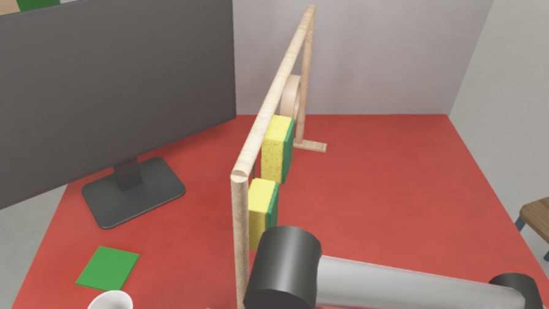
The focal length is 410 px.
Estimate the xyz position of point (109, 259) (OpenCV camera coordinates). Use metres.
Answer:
(-0.352, 0.224, 0.878)

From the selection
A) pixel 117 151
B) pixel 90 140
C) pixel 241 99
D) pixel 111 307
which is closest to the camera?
pixel 111 307

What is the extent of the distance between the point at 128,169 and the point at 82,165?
0.12 meters

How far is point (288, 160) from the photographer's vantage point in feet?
2.22

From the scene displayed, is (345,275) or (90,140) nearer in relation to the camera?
(345,275)

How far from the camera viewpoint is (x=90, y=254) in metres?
0.89

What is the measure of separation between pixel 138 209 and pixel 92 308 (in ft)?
0.94

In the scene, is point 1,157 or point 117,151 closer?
point 1,157

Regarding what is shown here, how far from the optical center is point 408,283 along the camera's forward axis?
1.783 feet

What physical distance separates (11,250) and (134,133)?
1176 millimetres

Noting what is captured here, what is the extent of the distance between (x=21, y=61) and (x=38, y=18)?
8.2 centimetres

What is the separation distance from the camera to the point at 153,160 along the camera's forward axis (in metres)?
1.11

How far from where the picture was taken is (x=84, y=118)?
84.1 cm

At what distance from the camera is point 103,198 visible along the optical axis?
1.00m

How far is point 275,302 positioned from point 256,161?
28.13 inches

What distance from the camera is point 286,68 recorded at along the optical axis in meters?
0.71

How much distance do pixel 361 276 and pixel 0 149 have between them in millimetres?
695

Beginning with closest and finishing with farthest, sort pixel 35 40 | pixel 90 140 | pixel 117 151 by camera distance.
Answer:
pixel 35 40 < pixel 90 140 < pixel 117 151

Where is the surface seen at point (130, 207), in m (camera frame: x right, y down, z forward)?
(-0.345, 0.127, 0.985)

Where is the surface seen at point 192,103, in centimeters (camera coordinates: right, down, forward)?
(-19.6, -12.1, 98.8)

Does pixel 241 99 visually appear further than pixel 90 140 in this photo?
Yes

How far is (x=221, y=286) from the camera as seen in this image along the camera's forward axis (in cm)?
84.7

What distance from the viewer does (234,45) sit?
114.4 centimetres
